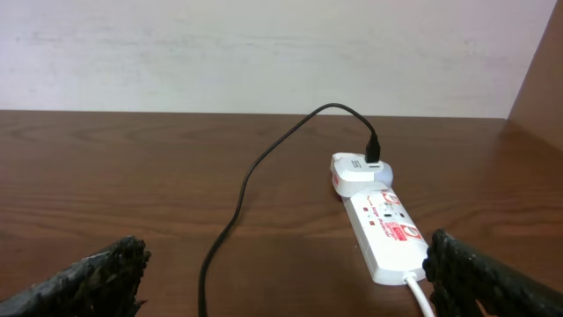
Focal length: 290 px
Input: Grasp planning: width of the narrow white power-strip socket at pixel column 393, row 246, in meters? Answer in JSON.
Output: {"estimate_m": 0.063}
